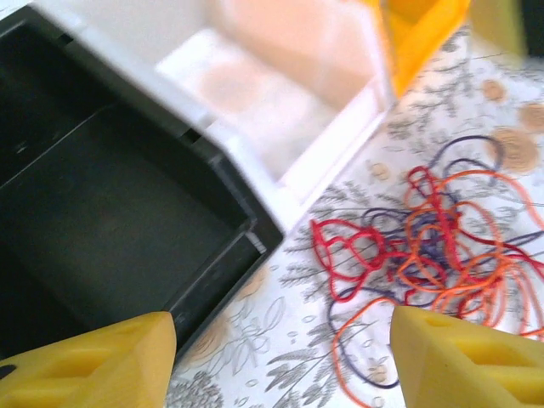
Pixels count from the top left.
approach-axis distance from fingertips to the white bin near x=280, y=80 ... 8.1 inches.
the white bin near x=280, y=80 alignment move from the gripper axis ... Right: 0.1 inches, up: 1.8 inches.
